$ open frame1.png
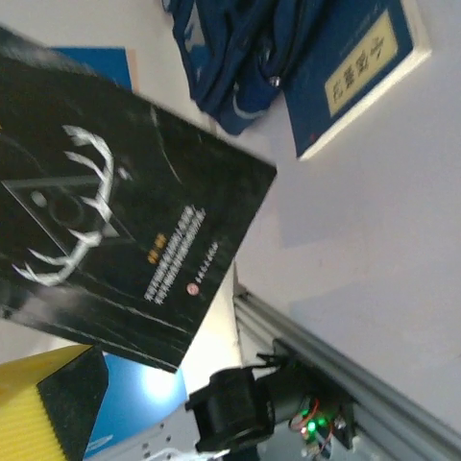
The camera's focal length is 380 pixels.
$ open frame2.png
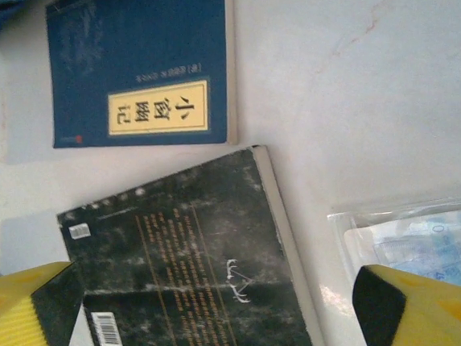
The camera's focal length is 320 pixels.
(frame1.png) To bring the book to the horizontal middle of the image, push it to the left.
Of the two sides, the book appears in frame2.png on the left.
